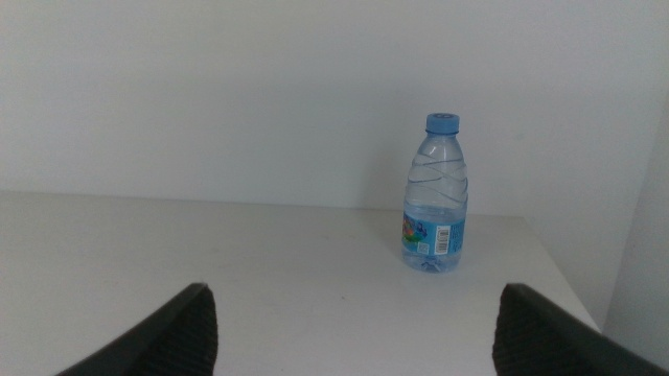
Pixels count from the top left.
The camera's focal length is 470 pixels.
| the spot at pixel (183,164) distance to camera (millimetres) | 670 |
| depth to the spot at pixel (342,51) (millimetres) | 589 |
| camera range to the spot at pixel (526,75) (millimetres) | 581 |
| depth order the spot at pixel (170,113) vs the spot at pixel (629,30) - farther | spot at pixel (170,113) |
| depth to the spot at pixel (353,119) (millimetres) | 622 |
